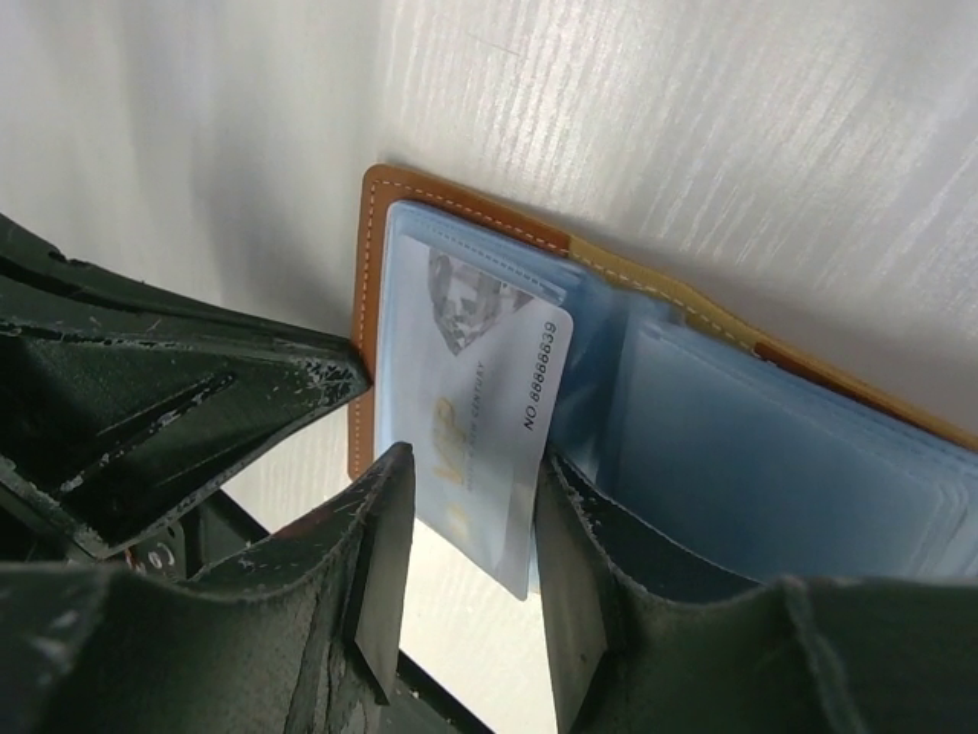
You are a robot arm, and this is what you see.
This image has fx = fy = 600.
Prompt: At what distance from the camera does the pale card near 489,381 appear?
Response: Approx. 0.135 metres

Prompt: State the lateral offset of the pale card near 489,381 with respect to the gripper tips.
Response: 0.004 metres to the right

